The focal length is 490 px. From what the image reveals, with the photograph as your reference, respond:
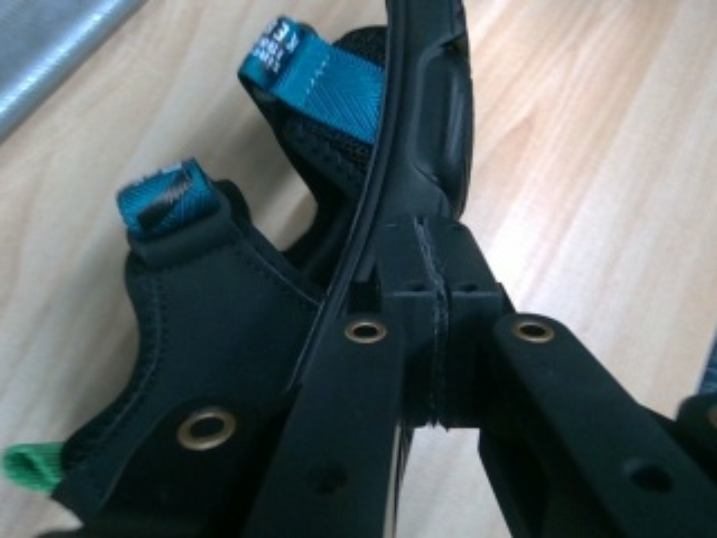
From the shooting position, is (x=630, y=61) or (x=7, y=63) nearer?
(x=7, y=63)

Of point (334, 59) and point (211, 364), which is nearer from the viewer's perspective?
point (211, 364)

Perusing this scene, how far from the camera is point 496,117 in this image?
0.211 m

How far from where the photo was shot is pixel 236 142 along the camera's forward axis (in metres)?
0.185

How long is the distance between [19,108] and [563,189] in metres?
0.210

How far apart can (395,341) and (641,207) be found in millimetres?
190

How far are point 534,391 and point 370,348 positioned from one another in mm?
25

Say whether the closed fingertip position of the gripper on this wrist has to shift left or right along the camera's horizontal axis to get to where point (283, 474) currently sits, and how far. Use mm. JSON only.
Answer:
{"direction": "left", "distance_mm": 19}

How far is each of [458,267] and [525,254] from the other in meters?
0.112

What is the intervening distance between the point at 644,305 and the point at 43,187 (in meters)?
0.235

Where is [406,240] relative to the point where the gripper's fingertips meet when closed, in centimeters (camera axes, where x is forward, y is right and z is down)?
(0.4, 0.0, -0.2)

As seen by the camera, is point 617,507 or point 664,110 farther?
point 664,110

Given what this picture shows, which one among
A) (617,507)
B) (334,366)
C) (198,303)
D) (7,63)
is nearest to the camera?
(617,507)

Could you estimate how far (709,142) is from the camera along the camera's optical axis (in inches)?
9.14

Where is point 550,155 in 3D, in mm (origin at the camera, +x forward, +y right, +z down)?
(211, 85, -50)

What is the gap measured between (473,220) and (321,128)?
0.253 ft

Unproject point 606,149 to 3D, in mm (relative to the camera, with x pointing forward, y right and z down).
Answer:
(218, 115, -56)

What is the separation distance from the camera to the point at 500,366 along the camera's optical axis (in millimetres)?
74

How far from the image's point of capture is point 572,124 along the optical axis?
218mm

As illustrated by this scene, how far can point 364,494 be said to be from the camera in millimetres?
50

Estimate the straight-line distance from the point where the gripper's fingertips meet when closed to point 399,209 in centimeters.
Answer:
2.3

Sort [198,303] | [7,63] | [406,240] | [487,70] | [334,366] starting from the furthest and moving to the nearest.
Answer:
[487,70] → [7,63] → [198,303] → [406,240] → [334,366]

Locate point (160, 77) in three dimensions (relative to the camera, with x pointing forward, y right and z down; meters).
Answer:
(0.186, -0.074, -0.072)

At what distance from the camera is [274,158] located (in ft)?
0.612

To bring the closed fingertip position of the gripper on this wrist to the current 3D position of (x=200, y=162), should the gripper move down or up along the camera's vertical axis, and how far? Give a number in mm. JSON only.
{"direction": "up", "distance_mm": 34}

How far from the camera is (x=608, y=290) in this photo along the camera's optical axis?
7.91 inches

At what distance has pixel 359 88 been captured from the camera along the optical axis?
0.152 metres
